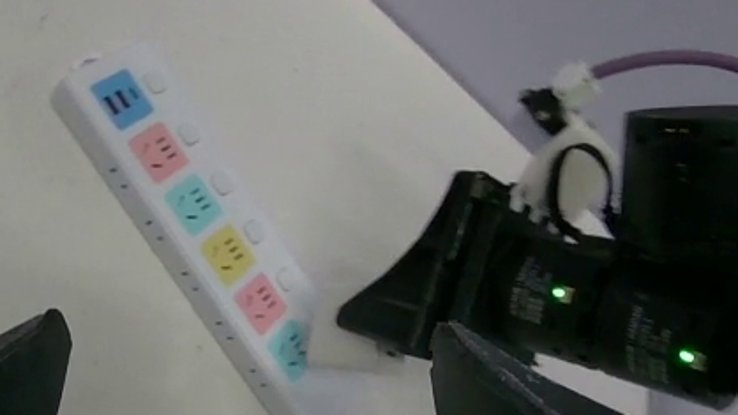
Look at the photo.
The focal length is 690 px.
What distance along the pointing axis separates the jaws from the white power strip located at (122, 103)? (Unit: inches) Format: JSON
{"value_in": 11.2}
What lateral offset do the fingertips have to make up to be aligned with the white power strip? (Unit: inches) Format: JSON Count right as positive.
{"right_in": -3.9}
